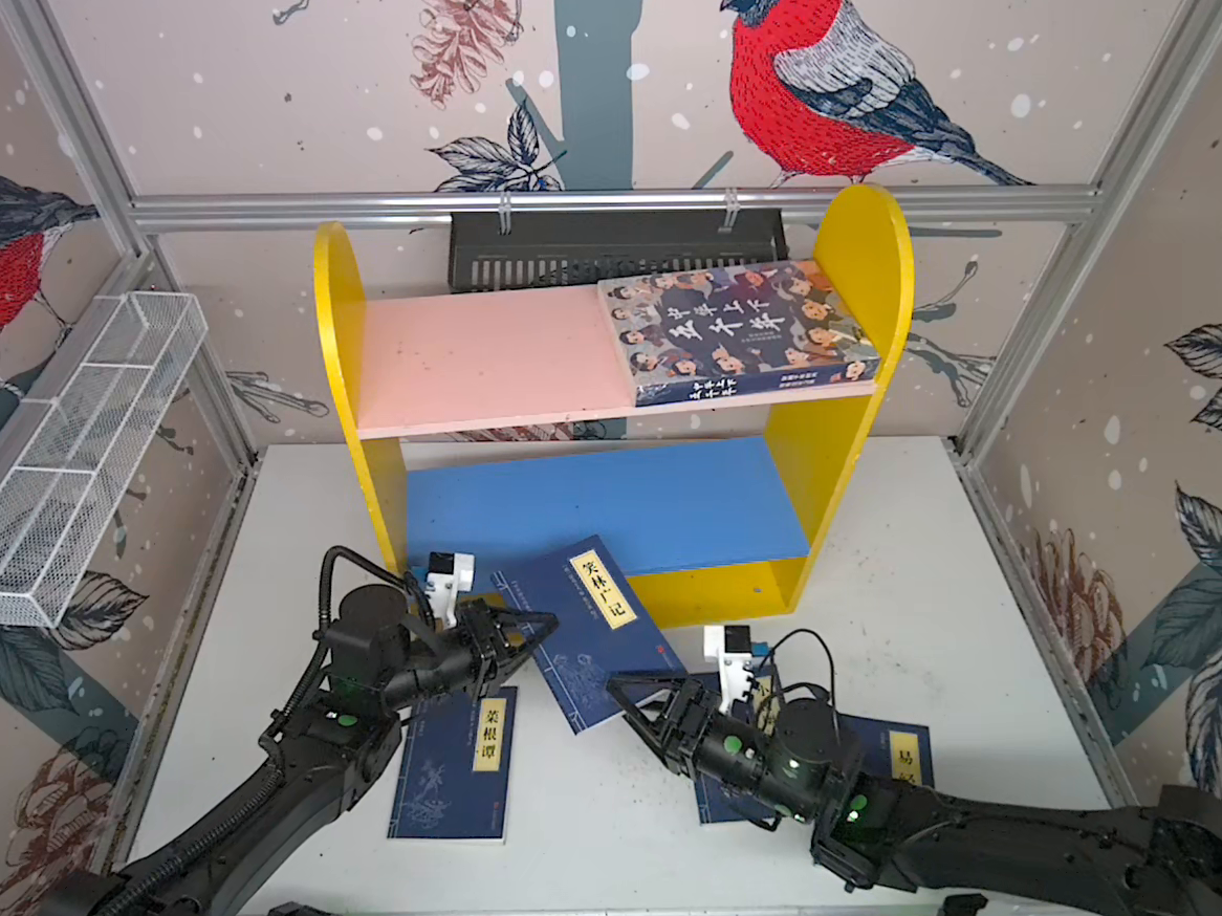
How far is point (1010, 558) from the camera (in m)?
1.148
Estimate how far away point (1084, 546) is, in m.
1.011
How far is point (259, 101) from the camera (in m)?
0.879
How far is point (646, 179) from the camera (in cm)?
95.2
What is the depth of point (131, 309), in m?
0.912
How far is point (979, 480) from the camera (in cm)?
124.3
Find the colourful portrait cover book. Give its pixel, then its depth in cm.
(753, 329), 73.4 cm
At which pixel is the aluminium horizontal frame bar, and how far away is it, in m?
(156, 210), 0.919 m
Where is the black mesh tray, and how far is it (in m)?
(538, 251), 0.962 m
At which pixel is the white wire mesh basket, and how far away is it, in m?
(27, 550), 0.715 m
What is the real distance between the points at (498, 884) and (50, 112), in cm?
97.3
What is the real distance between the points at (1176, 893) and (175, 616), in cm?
112.0
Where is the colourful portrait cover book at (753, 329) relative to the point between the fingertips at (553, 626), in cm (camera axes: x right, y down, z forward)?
19.3, -29.2, -4.0
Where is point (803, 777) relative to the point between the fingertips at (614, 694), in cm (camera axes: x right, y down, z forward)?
14.1, 3.2, -14.3
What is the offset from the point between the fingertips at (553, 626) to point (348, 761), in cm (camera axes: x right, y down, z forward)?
-15.7, 7.9, -17.9
